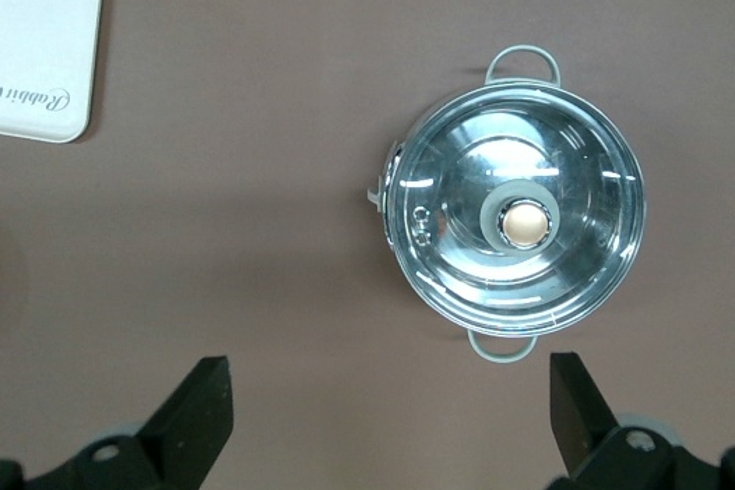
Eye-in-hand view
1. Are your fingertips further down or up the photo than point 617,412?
up
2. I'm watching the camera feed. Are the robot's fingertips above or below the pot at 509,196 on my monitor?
below
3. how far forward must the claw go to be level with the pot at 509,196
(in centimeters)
30.9 cm
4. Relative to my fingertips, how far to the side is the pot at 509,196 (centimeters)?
8.5 cm to the right
